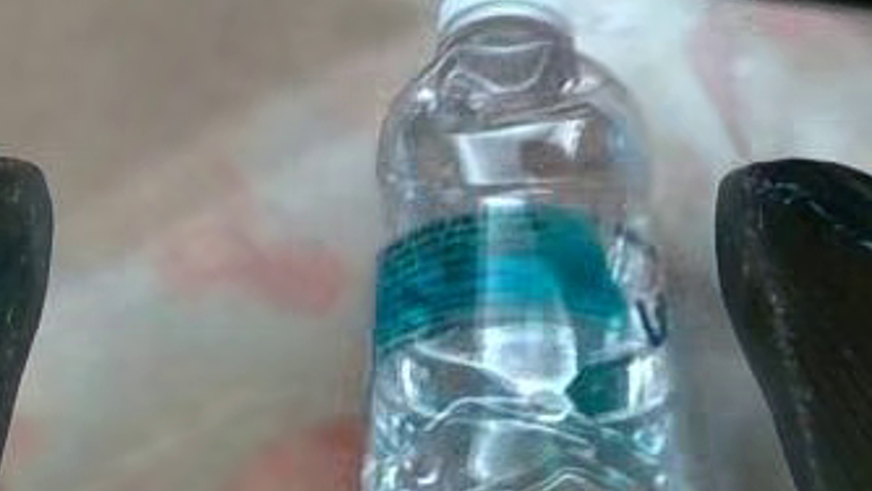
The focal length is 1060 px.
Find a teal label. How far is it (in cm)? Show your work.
Pixel: (510, 262)
Opposite edges: (377, 287), (607, 258)
Size in the image = sqrt((607 - 377)^2 + (287 - 258)^2) = 232 px
Physical size: about 3.7 cm
Distance = focal length * physical size / size in the image = 1060 * 3.7 / 232 = 16.9 cm
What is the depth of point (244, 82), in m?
0.262
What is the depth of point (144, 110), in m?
0.259
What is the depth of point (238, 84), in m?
0.262
